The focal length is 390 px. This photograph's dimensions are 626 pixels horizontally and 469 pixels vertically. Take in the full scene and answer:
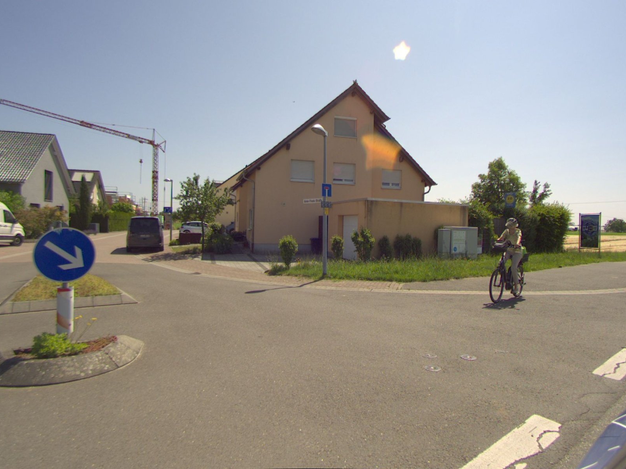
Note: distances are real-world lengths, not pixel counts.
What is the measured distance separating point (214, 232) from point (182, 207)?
259 centimetres

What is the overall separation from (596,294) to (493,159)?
54.4ft

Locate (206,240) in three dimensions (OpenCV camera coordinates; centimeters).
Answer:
(-615, 37, 2246)

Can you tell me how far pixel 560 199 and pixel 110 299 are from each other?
28132 millimetres

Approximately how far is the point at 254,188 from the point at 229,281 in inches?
419

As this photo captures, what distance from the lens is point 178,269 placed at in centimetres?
1581

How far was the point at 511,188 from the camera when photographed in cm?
2326

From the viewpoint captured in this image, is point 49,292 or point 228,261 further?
point 228,261

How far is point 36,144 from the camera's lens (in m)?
32.8

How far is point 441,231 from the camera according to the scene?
1715 cm

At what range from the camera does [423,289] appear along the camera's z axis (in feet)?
34.0

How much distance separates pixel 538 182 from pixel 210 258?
22.9m

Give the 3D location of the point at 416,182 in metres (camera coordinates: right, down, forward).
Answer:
(6.95, -3.36, 25.95)

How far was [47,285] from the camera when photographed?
28.2 feet

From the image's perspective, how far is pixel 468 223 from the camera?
741 inches

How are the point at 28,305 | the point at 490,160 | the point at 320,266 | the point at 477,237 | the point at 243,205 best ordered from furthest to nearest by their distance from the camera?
the point at 243,205
the point at 490,160
the point at 477,237
the point at 320,266
the point at 28,305

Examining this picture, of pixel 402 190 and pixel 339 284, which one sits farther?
pixel 402 190

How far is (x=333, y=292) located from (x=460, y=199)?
40.3ft

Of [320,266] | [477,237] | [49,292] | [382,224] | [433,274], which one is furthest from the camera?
[477,237]

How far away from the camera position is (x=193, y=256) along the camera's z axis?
65.3ft

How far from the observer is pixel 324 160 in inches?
903

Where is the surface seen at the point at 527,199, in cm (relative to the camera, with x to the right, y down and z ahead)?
(1297, -204, 2346)

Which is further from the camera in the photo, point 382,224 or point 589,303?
point 382,224
